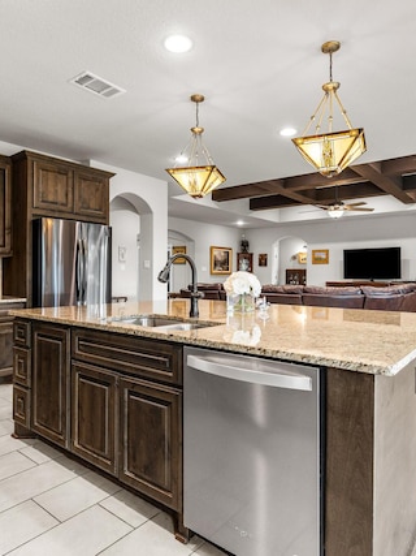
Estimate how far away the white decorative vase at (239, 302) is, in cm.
258.0
